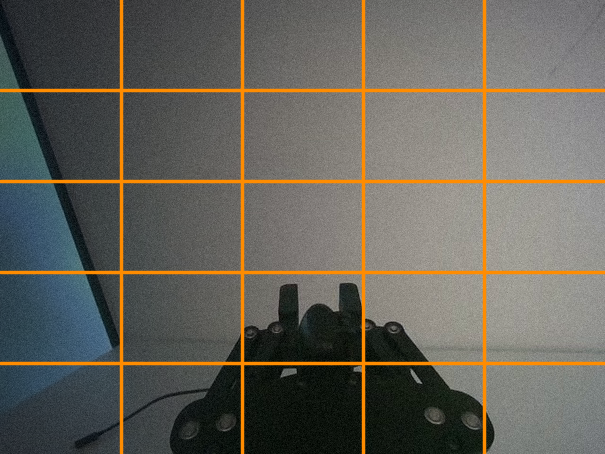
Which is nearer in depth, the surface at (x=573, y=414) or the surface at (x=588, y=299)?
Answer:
the surface at (x=573, y=414)
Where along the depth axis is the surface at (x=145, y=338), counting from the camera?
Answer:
0.888 meters
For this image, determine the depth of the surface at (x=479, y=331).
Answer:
0.555 meters
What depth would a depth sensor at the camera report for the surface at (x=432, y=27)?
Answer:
0.472 meters
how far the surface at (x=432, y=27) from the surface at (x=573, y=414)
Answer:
0.483 meters
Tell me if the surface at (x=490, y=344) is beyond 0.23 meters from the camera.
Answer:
yes
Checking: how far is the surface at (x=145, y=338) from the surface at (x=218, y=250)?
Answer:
0.358 meters
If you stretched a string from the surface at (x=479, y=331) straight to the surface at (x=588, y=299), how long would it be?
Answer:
0.145 meters
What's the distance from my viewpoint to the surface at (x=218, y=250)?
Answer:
0.714 meters
